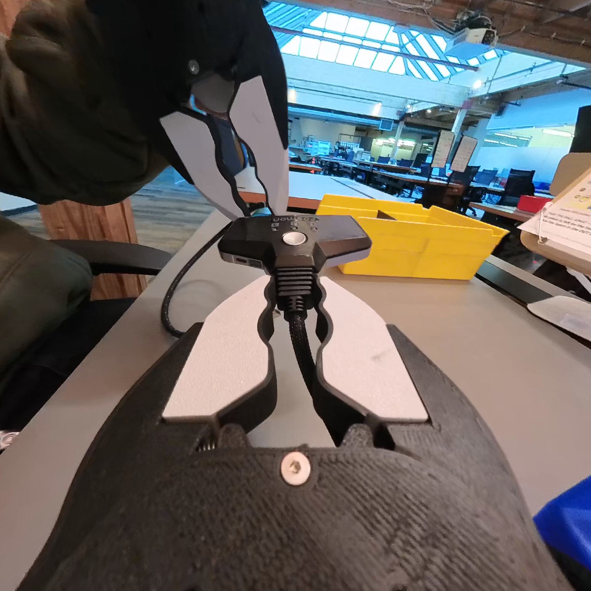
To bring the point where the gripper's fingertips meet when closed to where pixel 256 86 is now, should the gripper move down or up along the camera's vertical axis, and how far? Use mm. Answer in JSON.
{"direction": "up", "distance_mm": 114}

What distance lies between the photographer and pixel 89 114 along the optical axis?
0.213 meters

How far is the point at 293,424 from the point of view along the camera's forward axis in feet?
0.613

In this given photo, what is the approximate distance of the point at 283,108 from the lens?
153mm

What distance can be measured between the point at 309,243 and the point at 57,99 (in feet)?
0.824

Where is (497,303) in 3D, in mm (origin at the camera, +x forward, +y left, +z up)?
(412, -337, -14)

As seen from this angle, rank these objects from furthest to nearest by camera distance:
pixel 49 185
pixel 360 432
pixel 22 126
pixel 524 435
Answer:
pixel 49 185 → pixel 22 126 → pixel 524 435 → pixel 360 432

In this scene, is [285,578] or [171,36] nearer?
[285,578]

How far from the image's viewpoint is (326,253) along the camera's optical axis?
153mm

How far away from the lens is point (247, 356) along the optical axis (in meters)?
0.080

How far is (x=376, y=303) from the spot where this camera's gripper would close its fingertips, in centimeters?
24.9

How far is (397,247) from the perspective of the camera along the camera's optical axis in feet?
1.361

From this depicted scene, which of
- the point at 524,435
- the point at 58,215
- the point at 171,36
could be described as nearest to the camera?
the point at 171,36

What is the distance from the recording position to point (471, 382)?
0.811ft

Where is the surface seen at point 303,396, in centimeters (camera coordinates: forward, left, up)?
(20.9, -0.7, -8.5)

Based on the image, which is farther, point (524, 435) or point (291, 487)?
point (524, 435)

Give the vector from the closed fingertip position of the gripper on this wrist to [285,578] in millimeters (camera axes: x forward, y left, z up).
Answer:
(-107, 2, -51)

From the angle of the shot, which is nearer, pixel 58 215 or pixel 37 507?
pixel 37 507

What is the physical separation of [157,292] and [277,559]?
0.329 metres

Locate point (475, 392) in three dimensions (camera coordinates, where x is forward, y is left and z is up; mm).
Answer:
(236, -171, -92)

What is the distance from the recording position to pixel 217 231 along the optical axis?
0.558 meters

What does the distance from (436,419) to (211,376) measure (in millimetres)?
62

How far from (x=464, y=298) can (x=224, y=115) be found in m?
0.429

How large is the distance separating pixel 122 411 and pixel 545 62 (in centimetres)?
841.1

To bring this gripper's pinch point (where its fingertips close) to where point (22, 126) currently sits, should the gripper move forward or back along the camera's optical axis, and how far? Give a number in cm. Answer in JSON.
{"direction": "forward", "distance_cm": 8.6}

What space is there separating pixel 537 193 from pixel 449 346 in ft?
18.453

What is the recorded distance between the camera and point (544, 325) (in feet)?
1.204
